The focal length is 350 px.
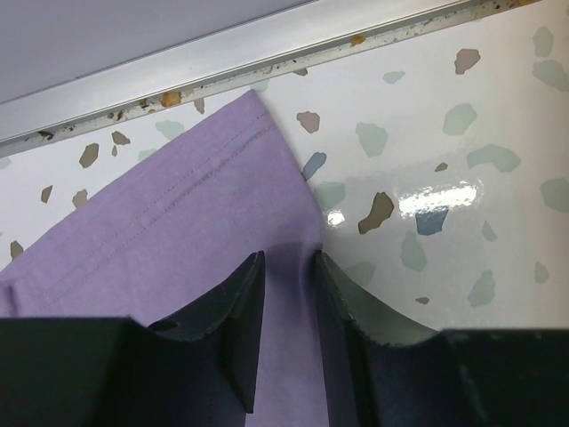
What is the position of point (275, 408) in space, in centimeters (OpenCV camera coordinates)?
(-0.8, 8.8, 16.2)

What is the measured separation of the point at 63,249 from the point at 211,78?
0.372 feet

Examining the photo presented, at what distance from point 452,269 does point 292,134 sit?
0.088m

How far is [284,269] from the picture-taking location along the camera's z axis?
160mm

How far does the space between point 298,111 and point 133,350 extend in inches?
5.23

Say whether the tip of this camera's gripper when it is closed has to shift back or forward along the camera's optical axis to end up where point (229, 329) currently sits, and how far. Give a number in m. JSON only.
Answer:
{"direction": "back", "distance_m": 0.077}

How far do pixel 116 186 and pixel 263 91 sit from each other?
85 millimetres

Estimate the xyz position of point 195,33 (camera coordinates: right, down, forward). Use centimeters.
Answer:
(-4.5, -8.6, 16.1)

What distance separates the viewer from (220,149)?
0.518ft

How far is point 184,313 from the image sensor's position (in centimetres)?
8.3

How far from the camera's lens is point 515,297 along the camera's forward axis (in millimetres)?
140

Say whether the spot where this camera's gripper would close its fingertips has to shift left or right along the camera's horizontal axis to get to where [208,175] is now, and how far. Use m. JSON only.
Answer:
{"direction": "left", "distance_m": 0.036}

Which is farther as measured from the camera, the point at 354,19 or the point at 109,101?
the point at 109,101

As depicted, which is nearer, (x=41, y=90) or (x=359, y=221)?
(x=359, y=221)

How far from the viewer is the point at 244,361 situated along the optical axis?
0.088m

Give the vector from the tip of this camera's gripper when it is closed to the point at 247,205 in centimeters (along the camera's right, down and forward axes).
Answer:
(-1.8, -2.4, 0.9)

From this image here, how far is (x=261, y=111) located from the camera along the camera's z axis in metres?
0.155

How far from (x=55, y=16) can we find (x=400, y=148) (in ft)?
0.491

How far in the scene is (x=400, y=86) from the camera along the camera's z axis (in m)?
0.144

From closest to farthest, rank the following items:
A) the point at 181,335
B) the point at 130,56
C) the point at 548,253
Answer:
the point at 181,335, the point at 548,253, the point at 130,56

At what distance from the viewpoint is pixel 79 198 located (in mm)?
175

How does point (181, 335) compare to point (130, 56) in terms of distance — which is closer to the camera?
point (181, 335)

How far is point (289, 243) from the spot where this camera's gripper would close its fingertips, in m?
0.011

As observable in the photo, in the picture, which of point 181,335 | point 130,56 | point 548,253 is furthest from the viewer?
point 130,56

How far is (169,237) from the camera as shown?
0.544 ft

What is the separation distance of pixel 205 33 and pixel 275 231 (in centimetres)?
9.8

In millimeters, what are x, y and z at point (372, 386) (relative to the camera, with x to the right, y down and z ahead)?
(13, 27, 56)
